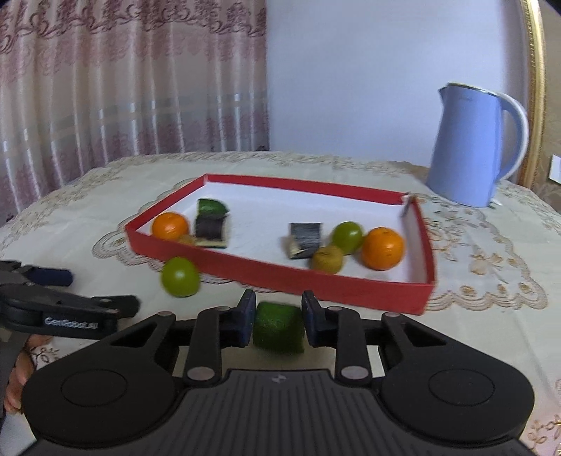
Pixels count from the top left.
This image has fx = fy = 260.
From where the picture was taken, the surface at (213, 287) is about 9 inches away.
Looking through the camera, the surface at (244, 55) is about 43 inches away.
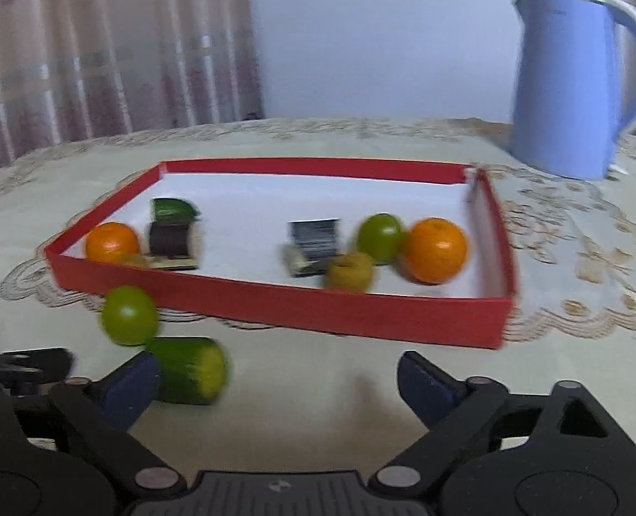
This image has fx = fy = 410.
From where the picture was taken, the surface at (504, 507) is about 2 inches away.
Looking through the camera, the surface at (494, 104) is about 39 inches away.
